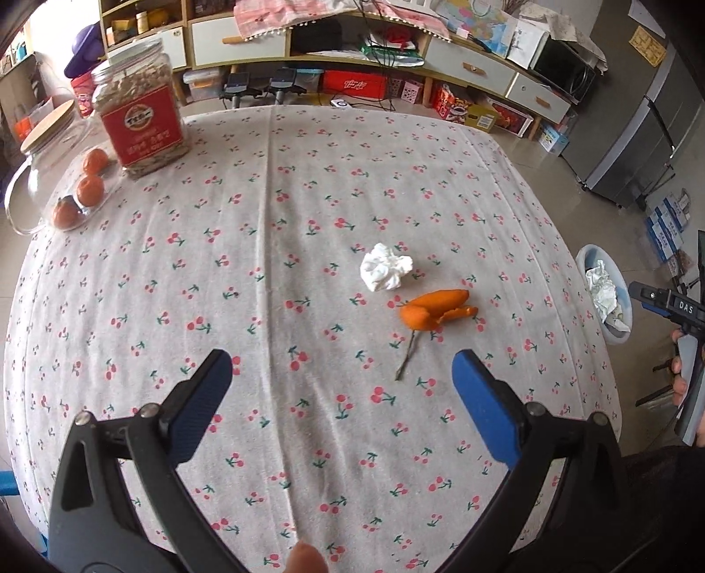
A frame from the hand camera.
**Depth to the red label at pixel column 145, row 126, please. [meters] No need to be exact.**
Roughly 0.19m.

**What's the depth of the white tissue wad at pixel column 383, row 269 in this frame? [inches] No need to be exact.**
I'd estimate 8in.

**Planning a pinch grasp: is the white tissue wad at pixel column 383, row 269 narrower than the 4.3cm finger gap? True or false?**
True.

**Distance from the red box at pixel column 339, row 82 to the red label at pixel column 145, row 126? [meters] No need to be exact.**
approx 1.01m

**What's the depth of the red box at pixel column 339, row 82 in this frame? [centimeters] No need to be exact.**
93cm, roughly.

